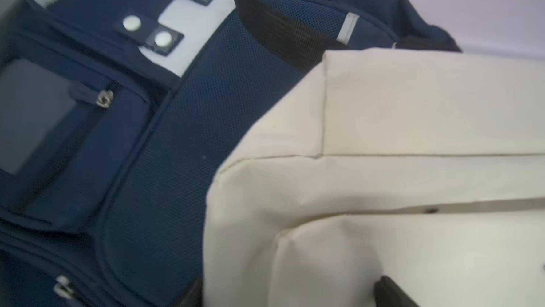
### The navy bag at 89,121: how far in front of the fingers, along the direction the hand points, in inches? Format: JSON
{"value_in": 2.7}

### Does pointing the jaws straight at the navy bag at 89,121 require an upward or a downward shift in the gripper camera image? Format: JSON
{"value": "up"}

### Does the end effector need a leftward or rightward shift to align with the navy bag at 89,121? Format: JSON
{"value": "left"}

